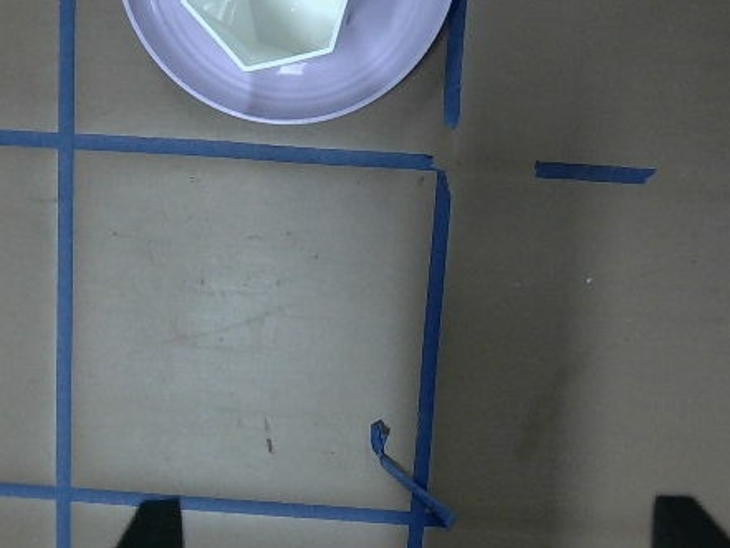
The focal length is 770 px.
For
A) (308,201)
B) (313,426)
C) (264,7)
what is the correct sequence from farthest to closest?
1. (313,426)
2. (308,201)
3. (264,7)

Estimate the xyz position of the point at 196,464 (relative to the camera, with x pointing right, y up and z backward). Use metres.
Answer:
(-0.113, -0.127, -0.523)

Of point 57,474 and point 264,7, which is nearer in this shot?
point 264,7

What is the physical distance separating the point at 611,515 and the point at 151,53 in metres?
0.418

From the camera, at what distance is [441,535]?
0.530 meters

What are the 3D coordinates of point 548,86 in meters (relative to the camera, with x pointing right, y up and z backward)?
(0.113, 0.115, -0.464)

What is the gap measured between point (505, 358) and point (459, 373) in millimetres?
32

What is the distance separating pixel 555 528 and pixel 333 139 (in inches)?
11.77

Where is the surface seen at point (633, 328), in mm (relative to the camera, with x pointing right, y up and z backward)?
(172, -35, -495)

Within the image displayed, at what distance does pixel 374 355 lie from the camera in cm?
50.4

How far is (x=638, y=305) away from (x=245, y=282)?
0.252 m

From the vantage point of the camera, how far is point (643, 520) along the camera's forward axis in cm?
52.3

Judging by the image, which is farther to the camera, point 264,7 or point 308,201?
point 308,201

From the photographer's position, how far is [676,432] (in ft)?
1.672

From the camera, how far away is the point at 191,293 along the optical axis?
498 millimetres

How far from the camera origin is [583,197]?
1.567ft

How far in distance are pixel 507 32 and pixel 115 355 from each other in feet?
1.066

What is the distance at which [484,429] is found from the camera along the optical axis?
1.682 feet

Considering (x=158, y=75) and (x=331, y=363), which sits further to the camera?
(x=331, y=363)

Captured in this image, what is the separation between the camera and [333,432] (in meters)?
0.516

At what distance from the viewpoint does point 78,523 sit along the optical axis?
1.756 ft

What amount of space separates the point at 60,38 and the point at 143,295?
169 millimetres

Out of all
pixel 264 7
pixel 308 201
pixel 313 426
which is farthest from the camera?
pixel 313 426
